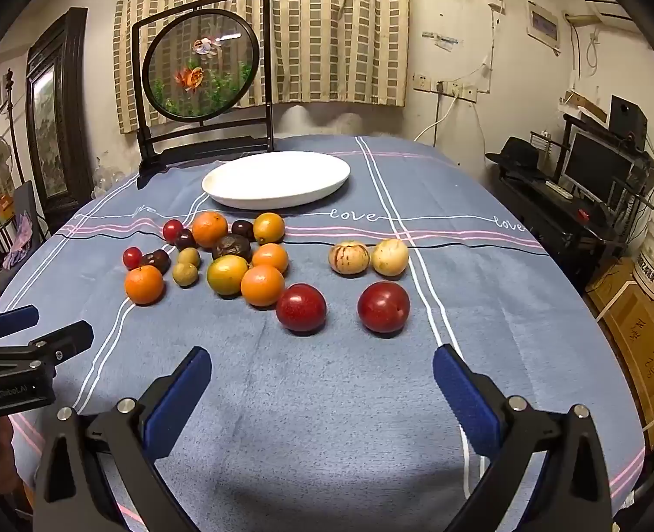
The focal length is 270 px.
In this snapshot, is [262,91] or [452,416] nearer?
[452,416]

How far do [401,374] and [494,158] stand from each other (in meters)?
1.259

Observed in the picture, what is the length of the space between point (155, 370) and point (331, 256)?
193mm

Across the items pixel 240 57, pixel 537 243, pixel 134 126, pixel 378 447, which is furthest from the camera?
pixel 134 126

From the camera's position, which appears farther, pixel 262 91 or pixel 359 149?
pixel 262 91

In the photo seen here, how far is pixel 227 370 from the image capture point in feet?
0.580

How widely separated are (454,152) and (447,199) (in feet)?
3.264

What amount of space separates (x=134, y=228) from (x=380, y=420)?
1.402 feet

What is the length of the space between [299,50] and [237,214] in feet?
3.270

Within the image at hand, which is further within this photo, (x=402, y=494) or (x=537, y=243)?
(x=537, y=243)

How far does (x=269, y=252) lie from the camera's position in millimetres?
254

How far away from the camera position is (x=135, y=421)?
52 mm

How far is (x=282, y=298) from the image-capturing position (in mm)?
203

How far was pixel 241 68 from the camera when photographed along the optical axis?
0.458 metres

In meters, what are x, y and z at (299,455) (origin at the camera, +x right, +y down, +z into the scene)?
(-0.016, 0.114, 0.132)

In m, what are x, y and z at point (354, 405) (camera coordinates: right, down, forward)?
(0.018, 0.093, 0.161)

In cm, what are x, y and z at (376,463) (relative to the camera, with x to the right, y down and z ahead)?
(3.0, 11.8, 12.6)

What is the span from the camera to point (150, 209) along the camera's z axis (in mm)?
383

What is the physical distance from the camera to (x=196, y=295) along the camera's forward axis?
245mm

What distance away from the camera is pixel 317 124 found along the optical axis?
1.124 meters

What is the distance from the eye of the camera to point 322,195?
37.1cm

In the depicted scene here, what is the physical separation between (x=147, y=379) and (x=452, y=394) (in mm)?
209

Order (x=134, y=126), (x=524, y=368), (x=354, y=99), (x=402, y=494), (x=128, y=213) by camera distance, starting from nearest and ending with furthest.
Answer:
1. (x=402, y=494)
2. (x=524, y=368)
3. (x=128, y=213)
4. (x=354, y=99)
5. (x=134, y=126)
